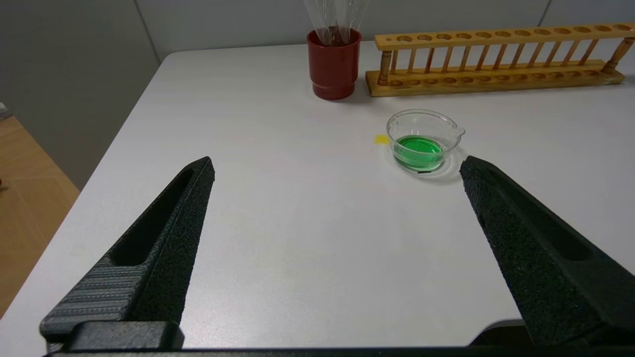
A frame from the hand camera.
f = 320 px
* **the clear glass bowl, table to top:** 3 cm
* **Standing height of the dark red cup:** 8 cm
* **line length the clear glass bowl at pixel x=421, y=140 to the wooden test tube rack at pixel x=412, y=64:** 16 cm
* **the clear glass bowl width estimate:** 8 cm
